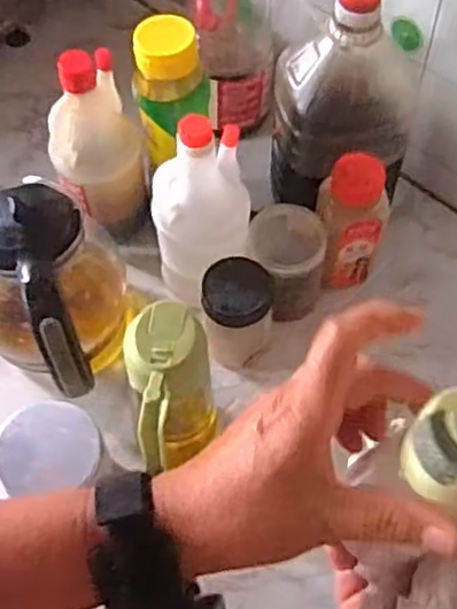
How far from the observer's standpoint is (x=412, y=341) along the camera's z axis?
76.3cm

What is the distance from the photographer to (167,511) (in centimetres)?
32.7

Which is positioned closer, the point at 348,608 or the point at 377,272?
the point at 348,608

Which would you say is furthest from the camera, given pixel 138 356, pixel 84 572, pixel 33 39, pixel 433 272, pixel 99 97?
pixel 33 39

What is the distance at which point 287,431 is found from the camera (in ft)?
1.069

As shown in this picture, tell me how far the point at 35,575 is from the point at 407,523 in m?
0.161

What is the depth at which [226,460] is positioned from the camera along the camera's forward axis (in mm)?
332

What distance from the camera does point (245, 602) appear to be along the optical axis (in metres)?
0.631

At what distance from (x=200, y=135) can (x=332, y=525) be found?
14.32 inches

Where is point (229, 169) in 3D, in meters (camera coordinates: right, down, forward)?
(0.001, -0.119, 0.661)

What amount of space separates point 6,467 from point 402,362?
389 millimetres

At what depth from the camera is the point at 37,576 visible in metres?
0.318

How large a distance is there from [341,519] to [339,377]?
0.204 ft

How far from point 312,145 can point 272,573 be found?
0.389 m

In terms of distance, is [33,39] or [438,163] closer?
[438,163]

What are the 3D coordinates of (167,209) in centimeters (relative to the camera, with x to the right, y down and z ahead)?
(-5.3, -8.2, 64.9)

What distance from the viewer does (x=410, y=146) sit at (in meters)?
0.830

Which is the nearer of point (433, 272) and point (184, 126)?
point (184, 126)

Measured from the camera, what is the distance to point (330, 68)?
2.147 feet

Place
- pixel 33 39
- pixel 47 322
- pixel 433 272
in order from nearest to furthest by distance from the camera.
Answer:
1. pixel 47 322
2. pixel 433 272
3. pixel 33 39

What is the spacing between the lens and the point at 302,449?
32.1cm

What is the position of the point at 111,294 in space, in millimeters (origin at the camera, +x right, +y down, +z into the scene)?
(-112, -9, 721)

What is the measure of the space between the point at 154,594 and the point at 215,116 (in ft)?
2.024
